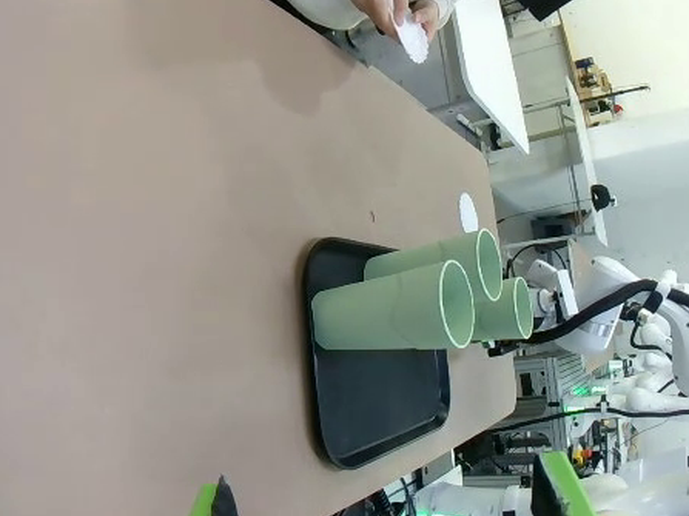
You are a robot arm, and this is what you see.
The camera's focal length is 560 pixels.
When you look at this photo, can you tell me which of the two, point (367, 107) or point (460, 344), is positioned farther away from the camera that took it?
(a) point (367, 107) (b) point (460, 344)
a
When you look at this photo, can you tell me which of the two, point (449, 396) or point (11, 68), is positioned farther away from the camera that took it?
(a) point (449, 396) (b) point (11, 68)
a
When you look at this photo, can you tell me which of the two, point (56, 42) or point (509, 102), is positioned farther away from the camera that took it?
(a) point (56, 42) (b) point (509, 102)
b
